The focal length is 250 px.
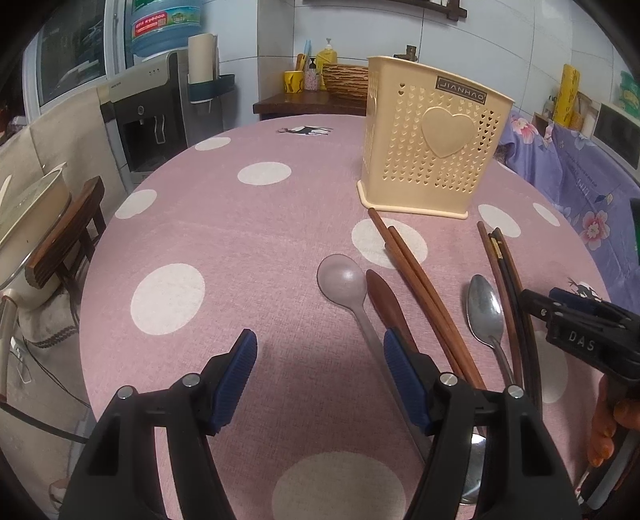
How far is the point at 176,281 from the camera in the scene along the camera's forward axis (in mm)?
174

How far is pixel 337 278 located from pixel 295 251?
0.171ft

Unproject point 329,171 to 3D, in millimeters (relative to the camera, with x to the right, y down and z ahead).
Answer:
(11, -126, 303)

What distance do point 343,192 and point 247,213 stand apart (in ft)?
0.36

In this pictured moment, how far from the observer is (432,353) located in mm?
143

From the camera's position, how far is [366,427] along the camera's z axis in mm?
112

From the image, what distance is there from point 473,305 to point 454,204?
0.439 feet

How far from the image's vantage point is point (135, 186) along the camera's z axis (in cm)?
73.4

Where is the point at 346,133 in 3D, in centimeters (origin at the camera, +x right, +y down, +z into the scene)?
(5.1, -26.5, 42.8)

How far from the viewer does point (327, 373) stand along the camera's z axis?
0.441 ft

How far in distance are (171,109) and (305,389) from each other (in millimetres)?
798

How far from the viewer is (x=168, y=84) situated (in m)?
0.45

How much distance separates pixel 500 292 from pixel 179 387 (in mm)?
236

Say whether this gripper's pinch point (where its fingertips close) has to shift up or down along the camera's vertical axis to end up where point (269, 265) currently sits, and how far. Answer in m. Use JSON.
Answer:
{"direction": "up", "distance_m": 0.037}

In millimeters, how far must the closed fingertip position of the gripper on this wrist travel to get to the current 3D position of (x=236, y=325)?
60

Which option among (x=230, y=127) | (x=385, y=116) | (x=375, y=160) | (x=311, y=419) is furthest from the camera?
(x=230, y=127)

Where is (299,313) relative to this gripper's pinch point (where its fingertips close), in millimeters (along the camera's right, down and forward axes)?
(-14, -5, 31)

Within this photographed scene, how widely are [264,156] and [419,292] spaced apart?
297 mm

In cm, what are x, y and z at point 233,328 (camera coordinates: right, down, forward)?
(-5.8, 4.0, 15.1)

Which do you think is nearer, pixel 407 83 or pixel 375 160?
pixel 407 83

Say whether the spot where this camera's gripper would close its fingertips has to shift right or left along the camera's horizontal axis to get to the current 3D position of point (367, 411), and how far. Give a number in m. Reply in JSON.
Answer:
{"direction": "right", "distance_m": 0.027}

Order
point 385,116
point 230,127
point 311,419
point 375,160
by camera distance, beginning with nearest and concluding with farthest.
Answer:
point 311,419 < point 385,116 < point 375,160 < point 230,127

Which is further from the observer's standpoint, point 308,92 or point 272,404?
point 308,92

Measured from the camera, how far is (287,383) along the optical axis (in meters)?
0.13

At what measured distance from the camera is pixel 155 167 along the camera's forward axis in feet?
2.30

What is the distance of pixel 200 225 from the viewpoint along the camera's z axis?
8.70 inches

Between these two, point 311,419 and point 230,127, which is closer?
point 311,419
